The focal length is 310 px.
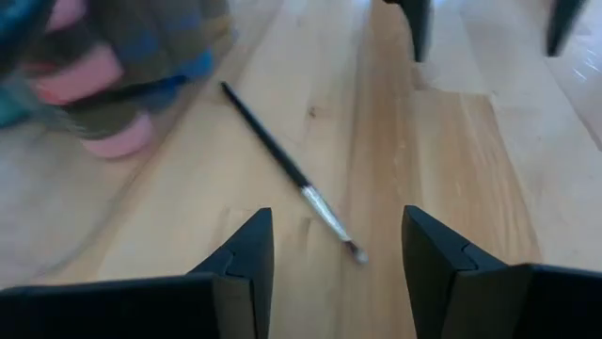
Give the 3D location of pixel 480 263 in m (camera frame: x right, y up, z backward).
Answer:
(0.039, -0.020, -0.067)

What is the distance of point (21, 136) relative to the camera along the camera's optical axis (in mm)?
178

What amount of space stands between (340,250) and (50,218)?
13.4 centimetres

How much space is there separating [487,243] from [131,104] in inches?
7.14

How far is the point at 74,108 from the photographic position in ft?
0.456

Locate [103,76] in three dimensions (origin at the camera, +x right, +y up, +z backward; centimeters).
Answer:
(-9.2, 4.4, -13.9)

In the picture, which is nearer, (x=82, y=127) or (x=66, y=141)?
(x=82, y=127)

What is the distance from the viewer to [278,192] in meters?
0.144

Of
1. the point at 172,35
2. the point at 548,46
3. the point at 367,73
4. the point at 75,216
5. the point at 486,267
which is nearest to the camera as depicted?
the point at 486,267

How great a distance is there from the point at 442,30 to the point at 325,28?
91 mm

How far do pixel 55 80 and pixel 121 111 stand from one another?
0.102ft

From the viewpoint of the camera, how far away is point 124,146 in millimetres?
160

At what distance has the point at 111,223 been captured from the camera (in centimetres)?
13.7

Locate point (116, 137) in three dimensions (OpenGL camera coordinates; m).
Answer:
(-0.096, 0.018, -0.155)

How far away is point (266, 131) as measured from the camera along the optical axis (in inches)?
6.63

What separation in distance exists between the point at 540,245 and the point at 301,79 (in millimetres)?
155

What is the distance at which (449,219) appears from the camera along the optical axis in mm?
131

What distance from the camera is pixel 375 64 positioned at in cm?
20.8

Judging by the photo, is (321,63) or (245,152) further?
(321,63)

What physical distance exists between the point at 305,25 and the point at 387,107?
0.118 meters

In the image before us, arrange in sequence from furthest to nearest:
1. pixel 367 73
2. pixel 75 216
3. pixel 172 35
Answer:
pixel 367 73 > pixel 172 35 > pixel 75 216

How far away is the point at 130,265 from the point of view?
4.90 inches

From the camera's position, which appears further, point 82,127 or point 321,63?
point 321,63
